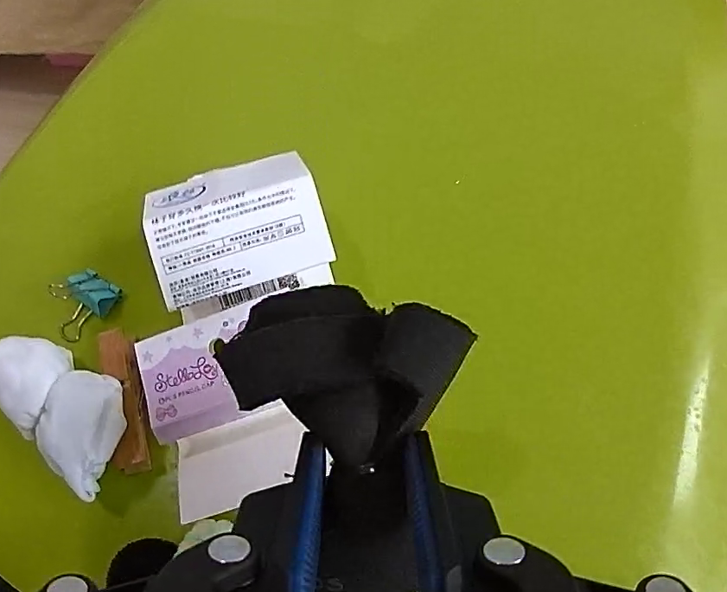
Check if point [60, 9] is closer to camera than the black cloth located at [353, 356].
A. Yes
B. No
B
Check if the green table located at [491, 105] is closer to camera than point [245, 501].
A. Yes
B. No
B
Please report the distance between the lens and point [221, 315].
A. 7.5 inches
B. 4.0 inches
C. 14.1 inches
A
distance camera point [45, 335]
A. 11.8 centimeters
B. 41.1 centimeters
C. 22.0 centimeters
C
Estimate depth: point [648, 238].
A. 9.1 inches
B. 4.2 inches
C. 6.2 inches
A
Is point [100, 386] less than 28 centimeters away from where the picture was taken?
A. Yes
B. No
A
